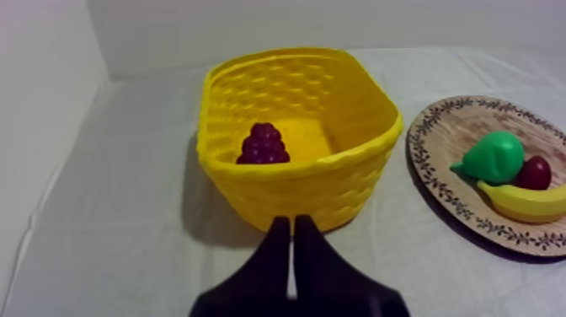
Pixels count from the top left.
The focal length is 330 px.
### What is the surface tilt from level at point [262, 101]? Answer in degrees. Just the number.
82

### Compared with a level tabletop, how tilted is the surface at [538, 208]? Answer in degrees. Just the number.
55

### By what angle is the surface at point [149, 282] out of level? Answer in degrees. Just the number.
0

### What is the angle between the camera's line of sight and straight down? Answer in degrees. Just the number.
48

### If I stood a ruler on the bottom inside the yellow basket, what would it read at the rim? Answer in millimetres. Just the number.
113

